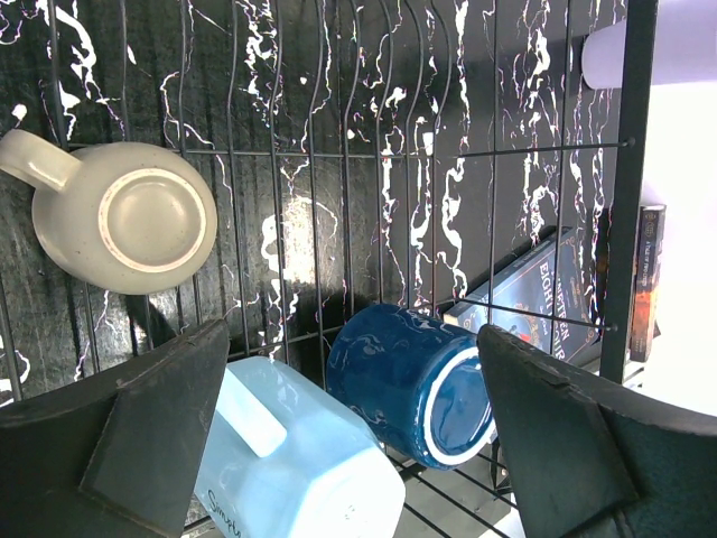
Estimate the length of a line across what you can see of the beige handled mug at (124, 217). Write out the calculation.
Actual span: about 7.2 cm
Edges: (31, 207), (216, 227)
Span in the image = sqrt((216 - 31)^2 + (227 - 207)^2) = 186 px
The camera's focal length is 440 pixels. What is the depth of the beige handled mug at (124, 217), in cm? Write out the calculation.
Distance = focal length * actual span / span in the image = 440 * 7.2 / 186 = 17.0 cm
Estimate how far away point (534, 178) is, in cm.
45.8
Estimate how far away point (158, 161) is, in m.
0.168
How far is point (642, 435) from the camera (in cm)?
6.6
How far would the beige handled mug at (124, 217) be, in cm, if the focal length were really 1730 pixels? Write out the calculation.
Distance = focal length * actual span / span in the image = 1730 * 7.2 / 186 = 67.0 cm
